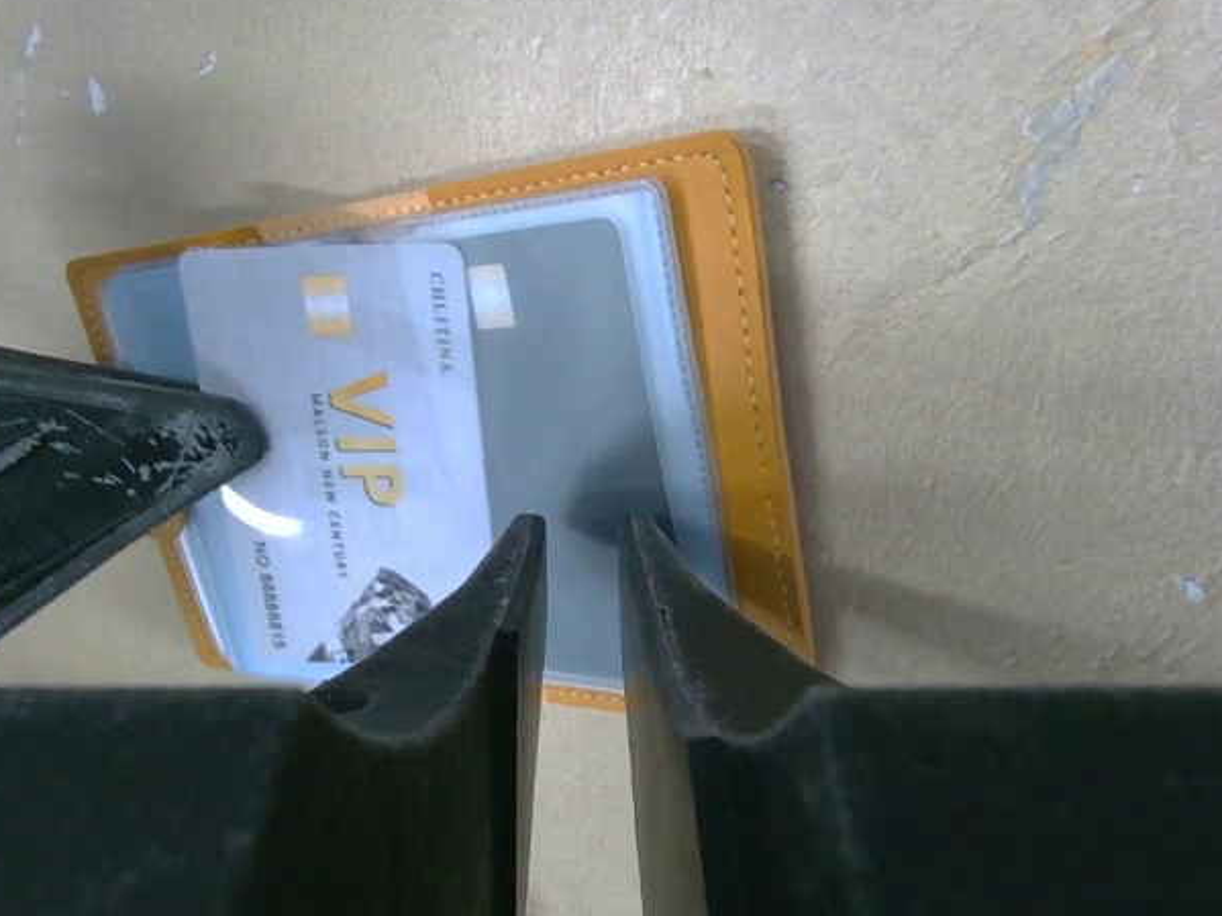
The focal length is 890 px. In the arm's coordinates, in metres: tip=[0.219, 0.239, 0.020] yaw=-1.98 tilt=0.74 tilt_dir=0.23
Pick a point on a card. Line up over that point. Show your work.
Card: pixel (331, 333)
Going straight down, the gripper lands at: (597, 520)
Offset right in the image ≈ -0.050 m
Offset up in the image ≈ 0.030 m
Image right, in the arm's axes = (cos(yaw), sin(yaw)) = (cos(-1.98), sin(-1.98)) = (-0.398, -0.917)
Image up, in the arm's axes = (-sin(yaw), cos(yaw)) = (0.917, -0.398)
Move = offset right × image right + offset up × image up = -0.050 × (-0.398, -0.917) + 0.030 × (0.917, -0.398) = (0.047, 0.034) m
Target = tip + move = (0.219, 0.239) + (0.047, 0.034) = (0.266, 0.273) m
Length of the move = √(0.047² + 0.034²) = 0.058 m
Lined up already (within 0.02 m)? 0.058 ≥ 0.02, so no
